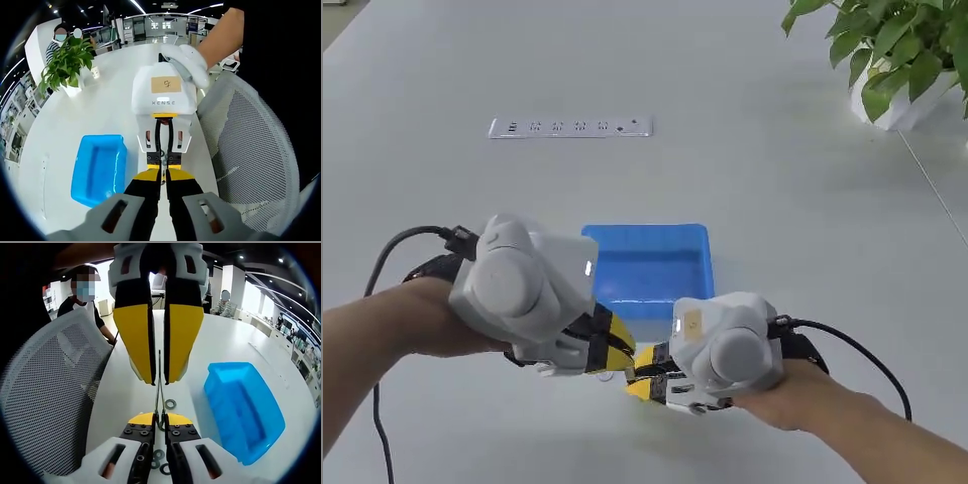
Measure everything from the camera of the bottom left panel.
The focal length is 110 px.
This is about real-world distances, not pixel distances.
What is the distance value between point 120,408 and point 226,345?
375mm

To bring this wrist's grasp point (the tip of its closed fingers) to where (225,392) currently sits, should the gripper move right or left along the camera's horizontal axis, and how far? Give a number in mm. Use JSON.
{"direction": "right", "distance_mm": 81}

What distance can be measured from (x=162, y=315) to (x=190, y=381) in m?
0.476

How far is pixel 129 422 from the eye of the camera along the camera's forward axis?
83 millimetres

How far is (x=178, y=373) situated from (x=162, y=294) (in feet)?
2.744

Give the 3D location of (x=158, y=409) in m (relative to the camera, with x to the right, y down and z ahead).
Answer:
(-0.004, 0.069, 0.157)

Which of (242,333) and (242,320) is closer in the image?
(242,333)

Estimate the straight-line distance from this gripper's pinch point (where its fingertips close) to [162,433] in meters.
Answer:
0.033

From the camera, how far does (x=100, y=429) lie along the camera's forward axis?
122 mm

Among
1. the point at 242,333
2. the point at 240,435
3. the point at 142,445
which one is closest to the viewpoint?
the point at 142,445

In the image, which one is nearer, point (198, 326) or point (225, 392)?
point (198, 326)

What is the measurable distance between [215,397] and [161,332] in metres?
0.295

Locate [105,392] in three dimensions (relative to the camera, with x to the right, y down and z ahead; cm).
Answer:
(-10.5, 4.9, 17.5)

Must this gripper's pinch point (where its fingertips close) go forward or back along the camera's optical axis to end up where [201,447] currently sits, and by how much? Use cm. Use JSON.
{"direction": "back", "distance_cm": 7.4}

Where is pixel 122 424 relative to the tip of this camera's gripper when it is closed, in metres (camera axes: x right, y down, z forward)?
(-0.062, 0.025, 0.009)

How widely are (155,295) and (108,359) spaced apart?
0.687m

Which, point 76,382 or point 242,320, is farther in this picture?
point 242,320

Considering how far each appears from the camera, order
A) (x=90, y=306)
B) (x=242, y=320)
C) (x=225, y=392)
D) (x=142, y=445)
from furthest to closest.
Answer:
(x=242, y=320) > (x=90, y=306) > (x=225, y=392) > (x=142, y=445)

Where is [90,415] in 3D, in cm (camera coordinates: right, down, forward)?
(-14.1, 9.7, 16.0)

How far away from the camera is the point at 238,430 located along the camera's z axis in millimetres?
80

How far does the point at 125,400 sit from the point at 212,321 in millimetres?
624

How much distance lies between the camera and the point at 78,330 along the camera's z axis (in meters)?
0.183

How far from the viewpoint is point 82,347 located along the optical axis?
0.621ft

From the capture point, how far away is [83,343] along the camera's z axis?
19.3 cm

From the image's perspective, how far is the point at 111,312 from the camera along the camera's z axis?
12.010 ft

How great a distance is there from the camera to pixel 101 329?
0.687m

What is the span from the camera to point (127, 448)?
0.156 feet
